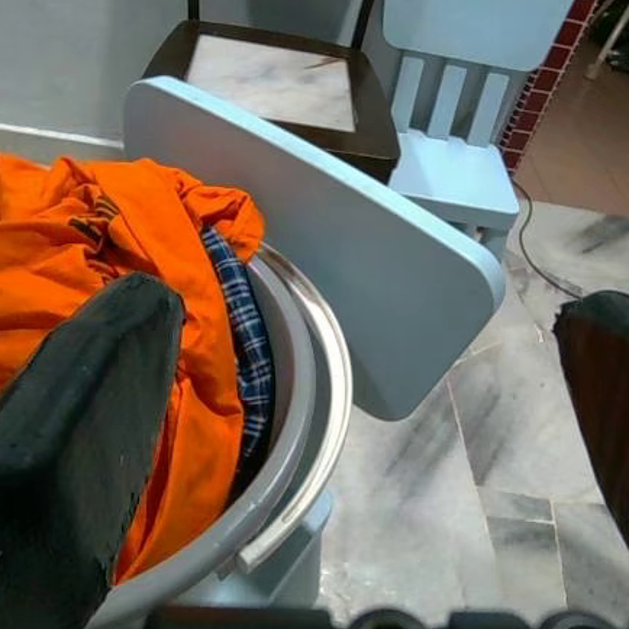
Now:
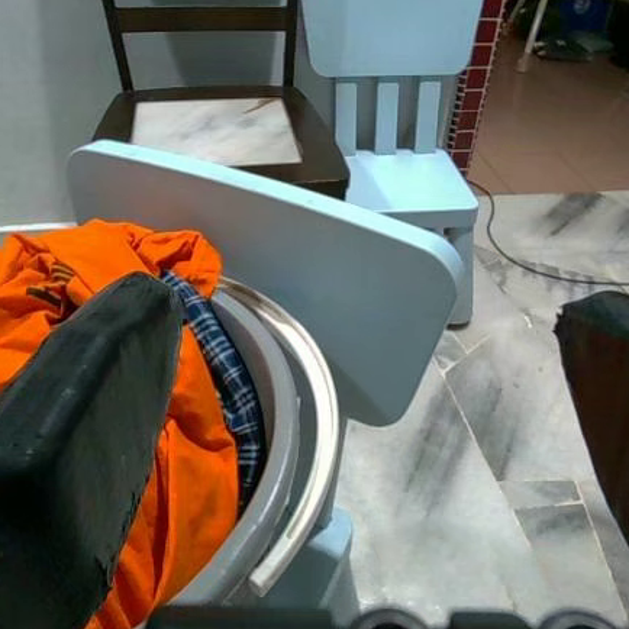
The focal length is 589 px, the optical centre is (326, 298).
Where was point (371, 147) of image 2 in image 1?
[425, 128]
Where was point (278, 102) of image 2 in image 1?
[342, 64]
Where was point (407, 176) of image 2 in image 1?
[455, 165]
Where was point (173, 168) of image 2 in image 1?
[234, 123]
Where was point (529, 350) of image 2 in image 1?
[535, 363]
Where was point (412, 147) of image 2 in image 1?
[465, 136]
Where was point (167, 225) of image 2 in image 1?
[217, 179]
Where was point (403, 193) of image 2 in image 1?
[447, 183]
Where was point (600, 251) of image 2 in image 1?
[627, 280]
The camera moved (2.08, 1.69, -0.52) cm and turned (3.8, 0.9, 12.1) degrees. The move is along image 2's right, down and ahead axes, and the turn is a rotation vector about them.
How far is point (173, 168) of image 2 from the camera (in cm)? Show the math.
Match in image 1: (234, 123)
Lens distortion: small
With the camera's turn undone = (234, 123) rotated by (-3.8, -0.9, -12.1) degrees = (196, 188)
Parallax in x = 196 - 173 = 23 px
Pixels from centre = 196 - 326 = -130 px
Depth = (focal length * move right - pixels from centre * move ahead) / parallax = (589 * 2.08 - (-130) * (-0.52)) / 23 = (1225.12 - 67.6) / 23 = 1157.52 / 23 = 50.3 cm
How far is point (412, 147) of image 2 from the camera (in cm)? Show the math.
Match in image 1: (465, 136)
Lens distortion: small
With the camera's turn undone = (465, 136) rotated by (-3.8, -0.9, -12.1) degrees = (421, 154)
Parallax in x = 421 - 412 = 9 px, too small to triangulate
Depth by eye: about 132.2 cm
